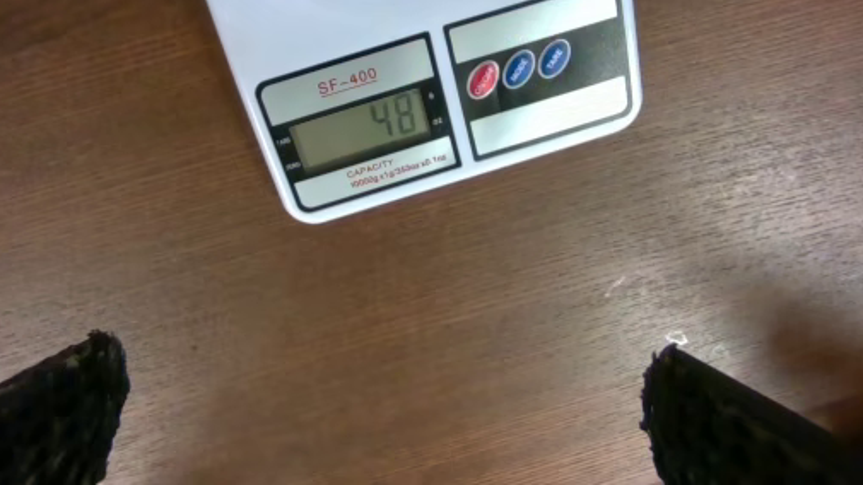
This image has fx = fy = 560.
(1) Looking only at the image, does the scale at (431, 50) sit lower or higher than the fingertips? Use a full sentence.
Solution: In the image, the scale at (431, 50) appears higher than the fingertips.
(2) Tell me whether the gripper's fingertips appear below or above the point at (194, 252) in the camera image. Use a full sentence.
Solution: In the camera image, the gripper's fingertips are below the point at (194, 252).
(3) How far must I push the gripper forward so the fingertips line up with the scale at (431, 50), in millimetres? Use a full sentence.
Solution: Depth-wise, along the approach, the scale at (431, 50) lies in front of the fingers by 139 millimetres.
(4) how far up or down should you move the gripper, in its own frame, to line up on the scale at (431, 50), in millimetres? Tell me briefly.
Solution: You'd move 24 millimetres up.
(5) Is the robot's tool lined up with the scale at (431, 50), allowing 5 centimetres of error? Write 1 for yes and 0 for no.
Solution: 1
